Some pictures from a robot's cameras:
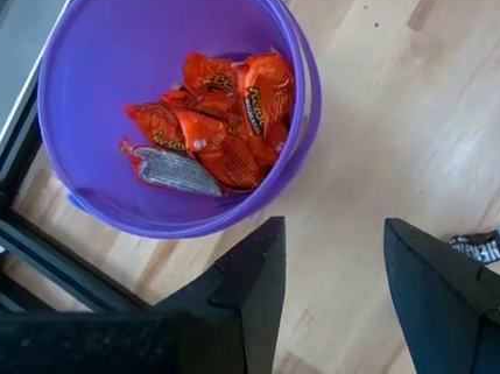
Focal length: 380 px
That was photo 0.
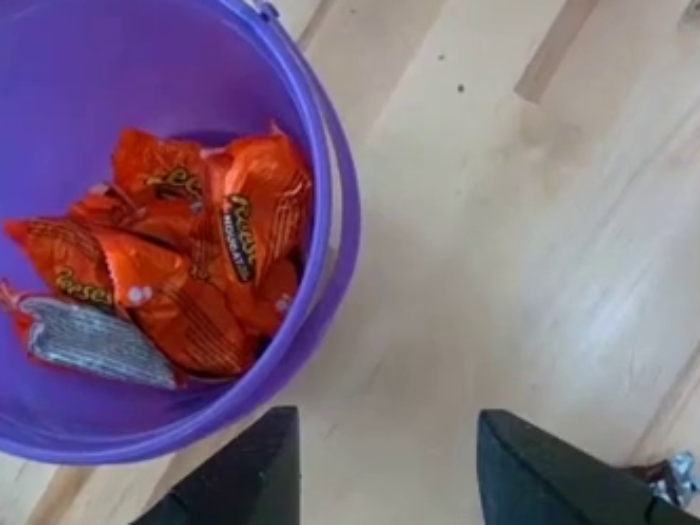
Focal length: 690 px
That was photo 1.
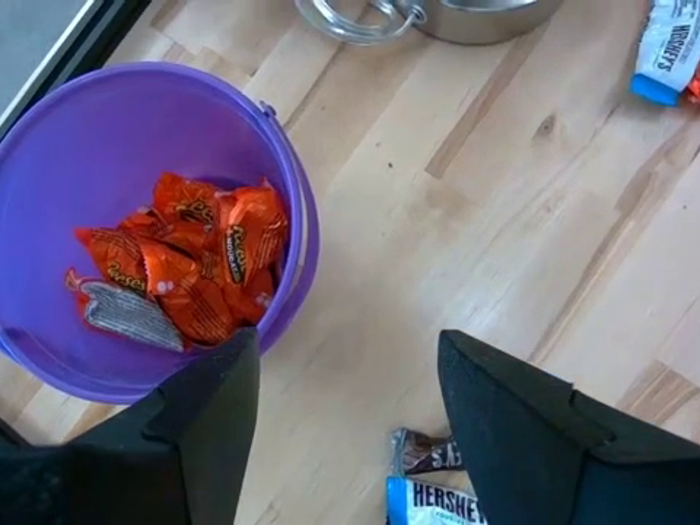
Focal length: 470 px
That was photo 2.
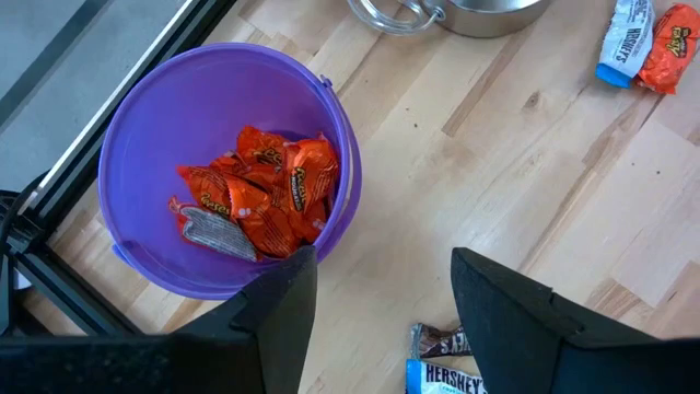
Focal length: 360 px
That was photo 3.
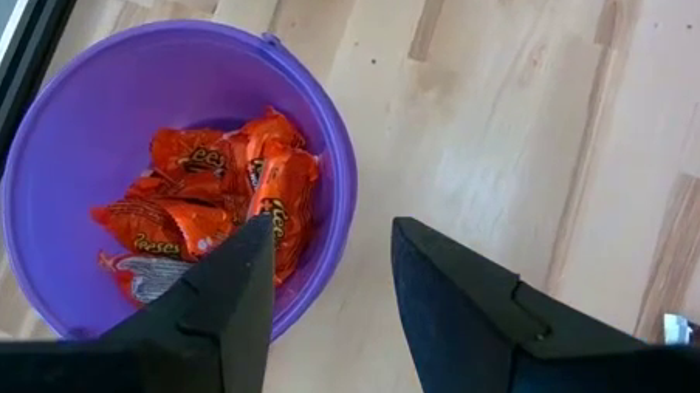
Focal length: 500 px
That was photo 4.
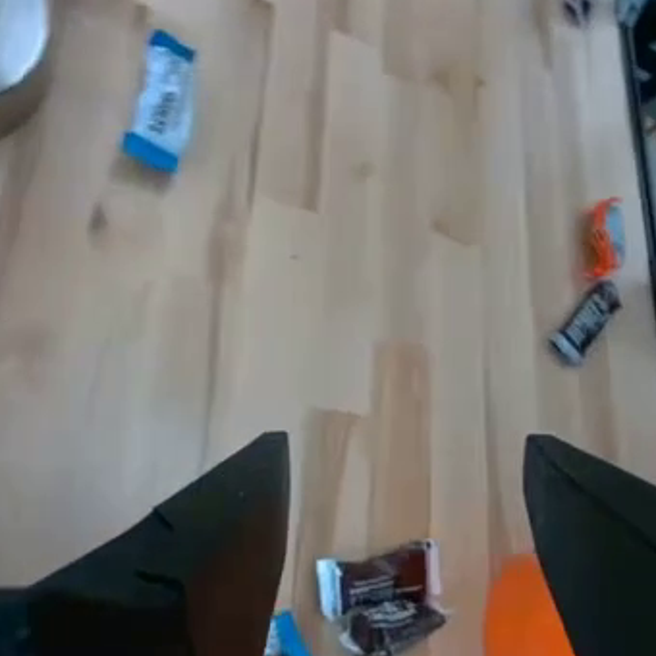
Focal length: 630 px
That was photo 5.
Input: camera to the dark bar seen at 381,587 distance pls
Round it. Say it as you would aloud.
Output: Thirty-four centimetres.
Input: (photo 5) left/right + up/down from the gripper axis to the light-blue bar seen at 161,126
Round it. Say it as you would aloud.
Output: Twelve centimetres to the left, five centimetres up.
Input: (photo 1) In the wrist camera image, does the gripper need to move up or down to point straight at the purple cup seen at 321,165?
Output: Up.
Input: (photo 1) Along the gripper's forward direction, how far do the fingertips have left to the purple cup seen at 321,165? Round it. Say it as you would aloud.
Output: Nine centimetres.
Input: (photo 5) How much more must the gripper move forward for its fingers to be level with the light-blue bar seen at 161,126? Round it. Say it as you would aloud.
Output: Twenty-eight centimetres.
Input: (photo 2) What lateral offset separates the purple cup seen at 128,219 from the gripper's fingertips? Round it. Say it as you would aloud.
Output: Twelve centimetres to the left.
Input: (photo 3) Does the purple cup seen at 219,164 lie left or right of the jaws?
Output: Left.
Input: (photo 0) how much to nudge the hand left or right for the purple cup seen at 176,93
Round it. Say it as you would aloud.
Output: Eleven centimetres to the left.
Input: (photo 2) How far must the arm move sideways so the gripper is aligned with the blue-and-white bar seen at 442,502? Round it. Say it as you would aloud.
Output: Seven centimetres to the right.
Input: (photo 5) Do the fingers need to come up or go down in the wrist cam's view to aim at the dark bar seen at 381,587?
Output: Down.
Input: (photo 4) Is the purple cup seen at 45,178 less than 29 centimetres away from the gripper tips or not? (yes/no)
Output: Yes.
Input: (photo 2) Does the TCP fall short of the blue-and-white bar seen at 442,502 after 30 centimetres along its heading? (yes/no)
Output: No.
